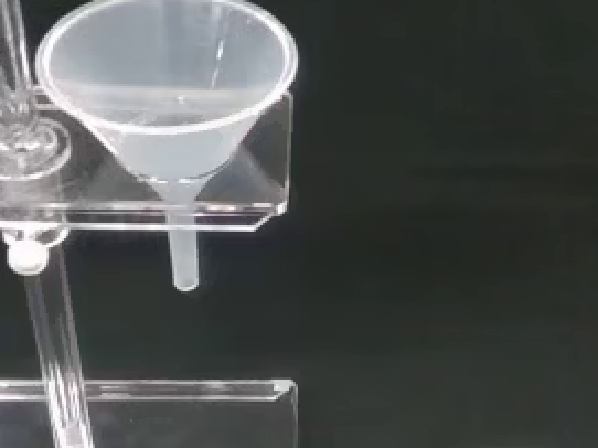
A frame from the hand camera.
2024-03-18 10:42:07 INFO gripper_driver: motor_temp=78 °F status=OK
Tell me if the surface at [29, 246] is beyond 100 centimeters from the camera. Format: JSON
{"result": false}
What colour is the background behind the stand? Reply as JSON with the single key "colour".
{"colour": "black"}
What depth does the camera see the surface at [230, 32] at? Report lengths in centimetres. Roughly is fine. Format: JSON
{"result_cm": 51}
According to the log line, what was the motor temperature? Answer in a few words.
78 °F
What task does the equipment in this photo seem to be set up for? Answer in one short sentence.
It seems to be set up for pouring or filtering something through a funnel held in a stand.
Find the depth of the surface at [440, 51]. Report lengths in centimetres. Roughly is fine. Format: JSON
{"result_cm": 89}
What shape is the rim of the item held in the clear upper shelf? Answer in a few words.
Round, like a circle
